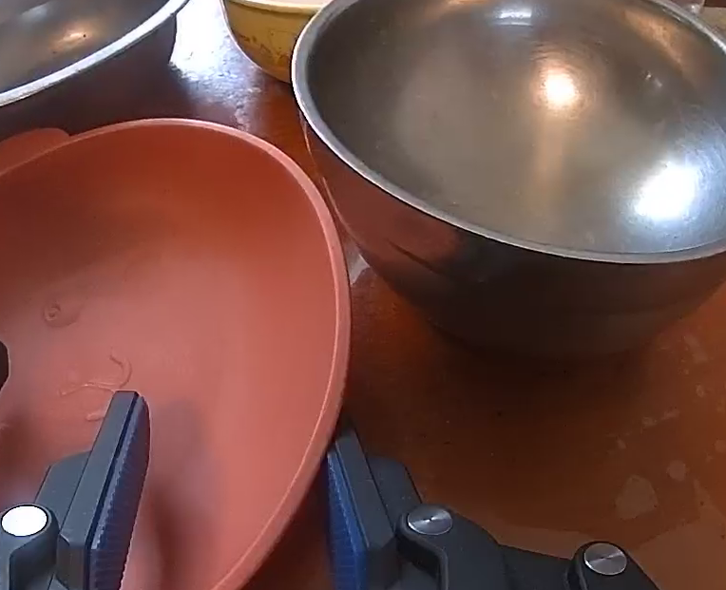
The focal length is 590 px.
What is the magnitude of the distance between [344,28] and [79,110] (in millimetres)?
104

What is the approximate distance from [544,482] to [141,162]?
140 millimetres

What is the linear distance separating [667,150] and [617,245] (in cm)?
3.0

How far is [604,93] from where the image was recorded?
147 millimetres

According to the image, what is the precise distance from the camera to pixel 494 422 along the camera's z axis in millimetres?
137

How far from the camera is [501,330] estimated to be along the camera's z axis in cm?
10.9

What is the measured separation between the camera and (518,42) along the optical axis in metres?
0.154

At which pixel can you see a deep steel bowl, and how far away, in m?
[538, 141], 0.153 m

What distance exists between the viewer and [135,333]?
0.481 feet

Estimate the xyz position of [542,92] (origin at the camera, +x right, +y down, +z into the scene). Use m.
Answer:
(0.053, -0.055, 0.153)

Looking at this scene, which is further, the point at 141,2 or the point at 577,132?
the point at 141,2

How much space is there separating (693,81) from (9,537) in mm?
177

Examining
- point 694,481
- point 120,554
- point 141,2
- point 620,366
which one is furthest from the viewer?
point 141,2

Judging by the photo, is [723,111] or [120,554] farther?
[723,111]

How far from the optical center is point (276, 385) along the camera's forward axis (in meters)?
0.128

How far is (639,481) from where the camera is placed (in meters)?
0.126

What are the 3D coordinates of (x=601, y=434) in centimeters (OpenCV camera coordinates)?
(6.0, 3.4, 13.3)

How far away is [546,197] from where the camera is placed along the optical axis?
5.89 inches
